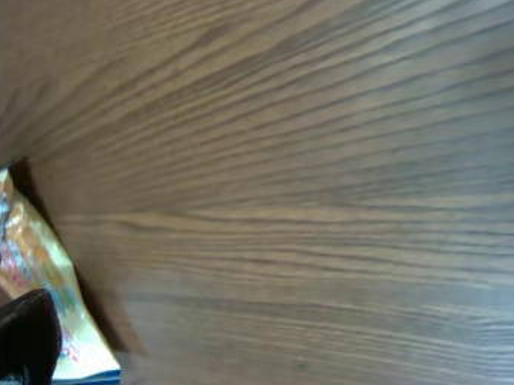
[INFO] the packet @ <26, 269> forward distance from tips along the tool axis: 27.3 centimetres
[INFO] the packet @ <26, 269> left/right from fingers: 24.0 centimetres left
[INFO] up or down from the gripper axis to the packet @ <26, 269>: down
